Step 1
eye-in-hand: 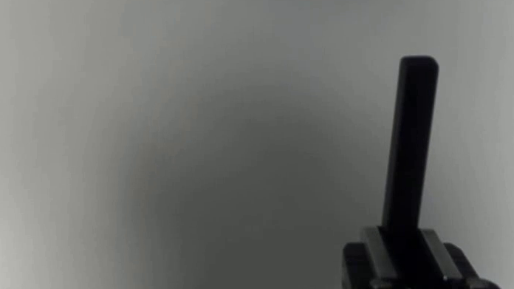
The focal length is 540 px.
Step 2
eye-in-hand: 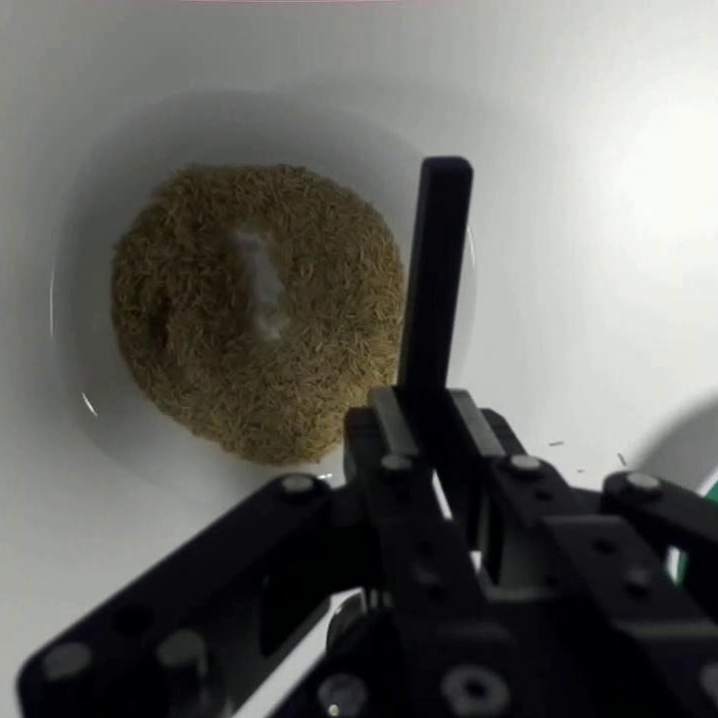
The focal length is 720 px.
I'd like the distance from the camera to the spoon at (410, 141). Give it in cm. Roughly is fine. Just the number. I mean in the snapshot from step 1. 16
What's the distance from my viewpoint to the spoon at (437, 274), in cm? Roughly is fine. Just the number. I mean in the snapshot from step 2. 16
